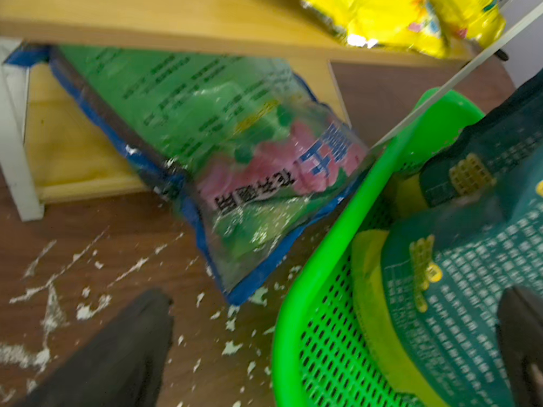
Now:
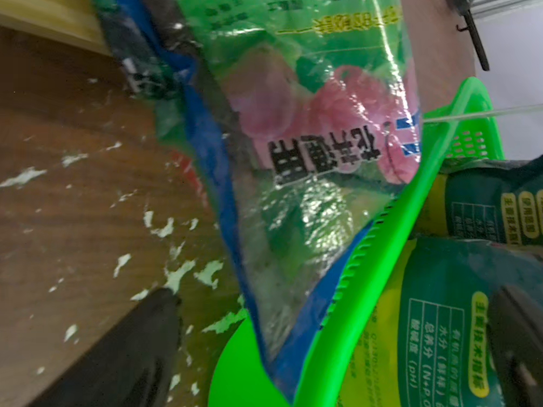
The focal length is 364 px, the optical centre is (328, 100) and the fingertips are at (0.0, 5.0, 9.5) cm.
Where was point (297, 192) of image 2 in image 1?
[234, 216]
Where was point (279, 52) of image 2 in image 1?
[222, 152]
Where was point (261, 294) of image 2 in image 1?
[221, 271]
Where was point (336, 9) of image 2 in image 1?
[239, 118]
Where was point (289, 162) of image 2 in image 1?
[226, 203]
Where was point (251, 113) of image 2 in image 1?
[206, 188]
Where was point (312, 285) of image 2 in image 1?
[259, 260]
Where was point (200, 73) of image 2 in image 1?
[187, 179]
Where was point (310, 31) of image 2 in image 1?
[234, 134]
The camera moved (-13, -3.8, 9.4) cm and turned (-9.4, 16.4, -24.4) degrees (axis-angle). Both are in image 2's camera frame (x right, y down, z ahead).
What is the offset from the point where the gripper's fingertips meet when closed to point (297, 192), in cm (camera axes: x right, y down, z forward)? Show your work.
In image 1: (234, 216)
Lens distortion: small
Without the rotation = (234, 216) rotated by (9.4, -16.4, 24.4) degrees = (85, 89)
Shift in x = 85 - 297 = -212 px
Pixels from centre = 85 - 328 = -243 px
Depth = (focal length * move right - pixels from centre * move ahead) / shift = (364 * (-13) - (-243) * 9.4) / (-212) = (-4732 - (-2284.2)) / (-212) = -2447.8 / (-212) = 11.5 cm
Right of the camera: about -1.0 cm
Down from the camera: about 2.7 cm
From the fingertips = (right, down, depth) - fingertips = (-1.0, 2.7, 11.5) - (0.0, 5.0, 9.5) = (-1.0, -2.3, 2.0) cm
Is that point where the fingertips would close? no
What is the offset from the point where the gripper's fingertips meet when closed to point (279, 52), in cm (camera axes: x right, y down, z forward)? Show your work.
In image 1: (222, 152)
Lens distortion: small
Without the rotation = (222, 152) rotated by (9.4, -16.4, 24.4) degrees = (97, 17)
Shift in x = 97 - 279 = -182 px
Pixels from centre = 97 - 328 = -231 px
Depth = (focal length * move right - pixels from centre * move ahead) / shift = (364 * (-13) - (-231) * 9.4) / (-182) = (-4732 - (-2171.4)) / (-182) = -2560.6 / (-182) = 14.1 cm
Right of the camera = (x - centre x) * depth / focal length = (279 - 328) * 14.1 / 364 = -1.9 cm
Down from the camera = (y - centre y) * depth / focal length = (52 - 100) * 14.1 / 364 = -1.9 cm
From the fingertips = (right, down, depth) - fingertips = (-1.9, -1.9, 14.1) - (0.0, 5.0, 9.5) = (-1.9, -6.9, 4.6) cm
Is that point where the fingertips would close? no
